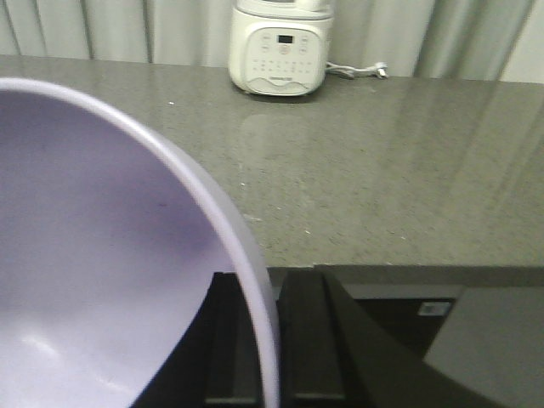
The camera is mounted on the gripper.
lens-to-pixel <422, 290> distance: 58 cm
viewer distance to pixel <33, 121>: 12 cm
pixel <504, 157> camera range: 77 cm
